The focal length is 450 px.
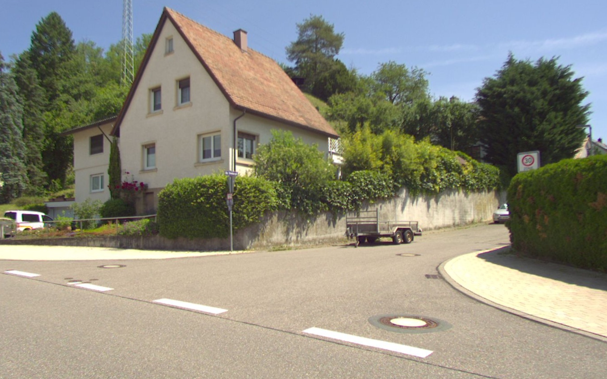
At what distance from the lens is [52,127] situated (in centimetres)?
3957

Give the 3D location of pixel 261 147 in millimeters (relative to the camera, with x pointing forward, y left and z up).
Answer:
(19378, 1874, 1762)

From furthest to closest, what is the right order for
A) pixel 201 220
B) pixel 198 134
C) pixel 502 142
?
pixel 502 142 > pixel 198 134 > pixel 201 220

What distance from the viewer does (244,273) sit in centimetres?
1040

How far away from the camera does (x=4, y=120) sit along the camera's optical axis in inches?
1377

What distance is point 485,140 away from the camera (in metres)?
37.7

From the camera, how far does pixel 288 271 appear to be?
11029 millimetres

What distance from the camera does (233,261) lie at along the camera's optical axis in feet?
43.5

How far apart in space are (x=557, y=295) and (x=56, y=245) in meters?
17.2

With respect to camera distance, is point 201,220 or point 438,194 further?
point 438,194

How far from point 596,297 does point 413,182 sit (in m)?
17.7

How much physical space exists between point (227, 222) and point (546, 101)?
27802 mm

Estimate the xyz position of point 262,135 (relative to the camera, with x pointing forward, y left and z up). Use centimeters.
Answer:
(2095, 194, 244)

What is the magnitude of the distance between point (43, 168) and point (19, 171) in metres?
2.38

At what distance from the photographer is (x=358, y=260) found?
1343 cm

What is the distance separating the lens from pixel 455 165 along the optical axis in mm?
28494

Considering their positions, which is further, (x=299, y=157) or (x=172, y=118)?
(x=172, y=118)

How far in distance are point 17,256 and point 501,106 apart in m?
33.0

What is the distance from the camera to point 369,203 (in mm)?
22221

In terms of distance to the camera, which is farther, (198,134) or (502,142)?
(502,142)

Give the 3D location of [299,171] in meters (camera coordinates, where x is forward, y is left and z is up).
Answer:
(18.55, 0.19, 0.72)

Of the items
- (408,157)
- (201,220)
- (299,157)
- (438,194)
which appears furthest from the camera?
(438,194)

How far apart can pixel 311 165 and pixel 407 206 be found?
8002 mm
